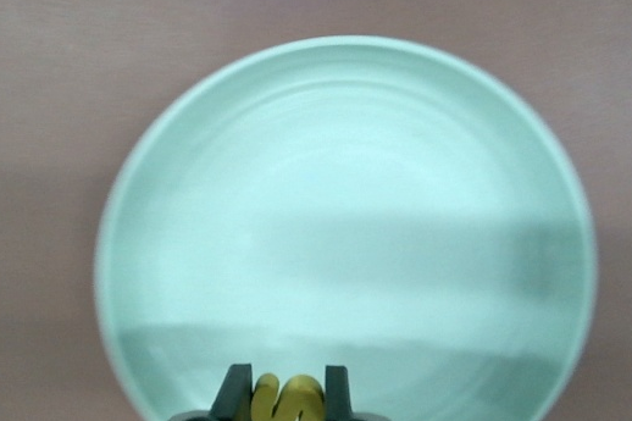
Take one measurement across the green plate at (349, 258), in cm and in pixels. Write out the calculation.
Physical size ≈ 19.5 cm
Edges: (102, 221), (595, 261)
Size in the image = √((595 - 102)² + (261 - 221)²) = 495 px
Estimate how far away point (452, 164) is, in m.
0.198
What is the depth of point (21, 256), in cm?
21.0
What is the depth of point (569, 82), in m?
0.201
